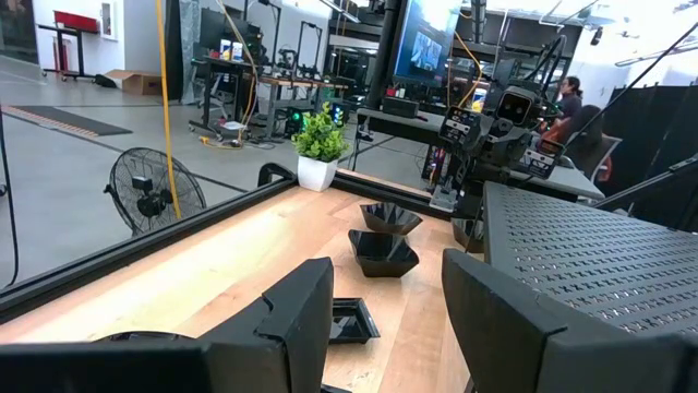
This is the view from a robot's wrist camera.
viewer distance to the flat square plate at (348, 320) = 0.38 m
Euclidean the flat square plate at (348, 320)–pixel (532, 323) = 0.33 m
camera-to-pixel (176, 45) distance = 4.51 m
